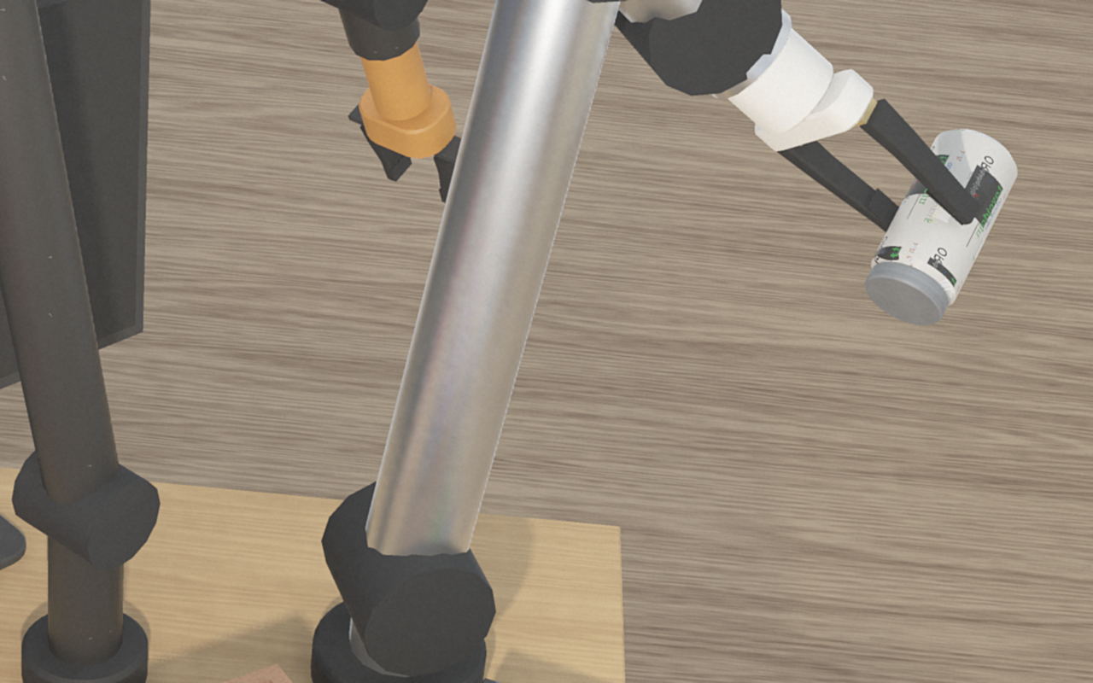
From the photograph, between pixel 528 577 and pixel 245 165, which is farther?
pixel 245 165

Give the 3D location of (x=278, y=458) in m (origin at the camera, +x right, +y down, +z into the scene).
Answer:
(-0.379, 0.165, 3.263)

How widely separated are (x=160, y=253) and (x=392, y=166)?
6.136 ft

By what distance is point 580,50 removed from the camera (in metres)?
1.50

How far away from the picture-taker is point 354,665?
1765 mm

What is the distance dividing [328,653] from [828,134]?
0.55m

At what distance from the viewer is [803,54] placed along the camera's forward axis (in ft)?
5.46

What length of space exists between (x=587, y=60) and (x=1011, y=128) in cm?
302.7

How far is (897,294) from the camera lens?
172.1 cm

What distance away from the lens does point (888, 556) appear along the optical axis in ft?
10.61

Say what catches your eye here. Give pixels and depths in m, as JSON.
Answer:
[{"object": "jar", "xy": [935, 239], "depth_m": 1.711}]

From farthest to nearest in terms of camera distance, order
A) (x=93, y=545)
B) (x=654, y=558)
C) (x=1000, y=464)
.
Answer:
(x=1000, y=464) > (x=654, y=558) > (x=93, y=545)

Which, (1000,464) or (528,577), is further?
(1000,464)

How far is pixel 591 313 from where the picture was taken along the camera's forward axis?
12.063 feet

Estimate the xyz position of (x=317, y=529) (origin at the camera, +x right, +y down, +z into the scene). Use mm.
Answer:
(-194, 160, 1954)

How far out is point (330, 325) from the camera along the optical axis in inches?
140.20

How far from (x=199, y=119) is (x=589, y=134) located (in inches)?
27.58

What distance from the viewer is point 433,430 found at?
5.400 ft
